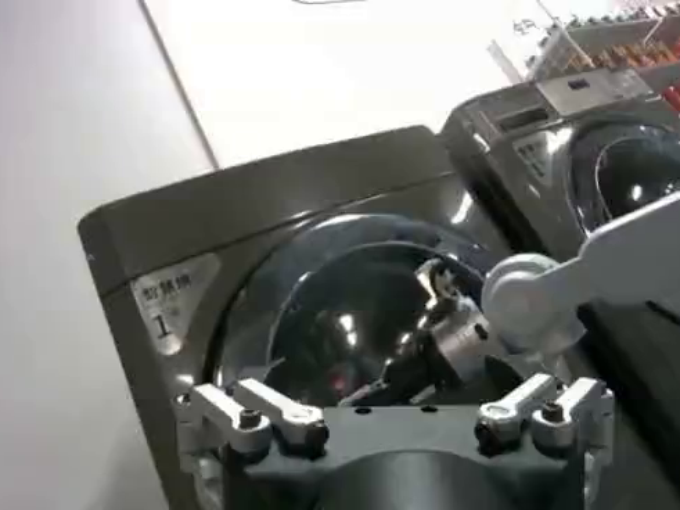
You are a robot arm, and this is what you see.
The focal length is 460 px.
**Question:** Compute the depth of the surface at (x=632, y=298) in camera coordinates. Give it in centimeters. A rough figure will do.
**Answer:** 37 cm

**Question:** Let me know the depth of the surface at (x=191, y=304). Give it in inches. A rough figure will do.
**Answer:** 25 in

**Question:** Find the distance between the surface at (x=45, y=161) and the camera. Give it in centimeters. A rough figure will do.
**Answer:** 169 cm

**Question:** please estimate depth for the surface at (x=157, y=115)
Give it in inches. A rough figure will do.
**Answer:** 77 in

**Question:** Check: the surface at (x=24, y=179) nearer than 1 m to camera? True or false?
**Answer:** false

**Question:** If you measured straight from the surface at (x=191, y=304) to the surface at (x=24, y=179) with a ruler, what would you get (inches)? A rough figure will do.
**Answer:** 54 in

